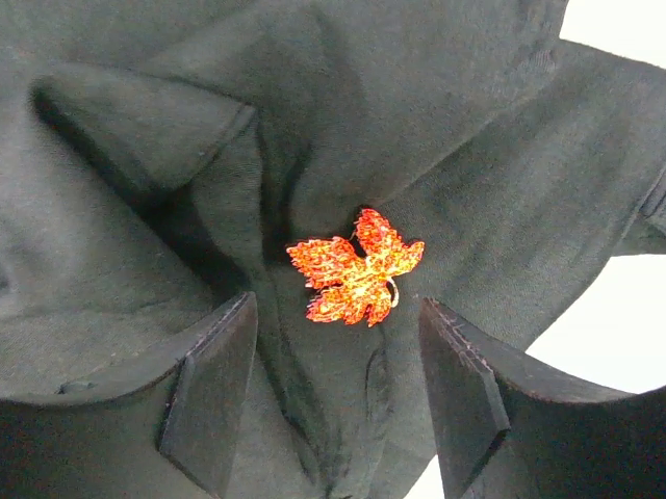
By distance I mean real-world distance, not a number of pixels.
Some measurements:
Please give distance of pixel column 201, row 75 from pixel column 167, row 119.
15 mm

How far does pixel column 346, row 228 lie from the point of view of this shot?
151 mm

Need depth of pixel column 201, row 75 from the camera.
117 mm

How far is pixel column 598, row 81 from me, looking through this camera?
128 mm

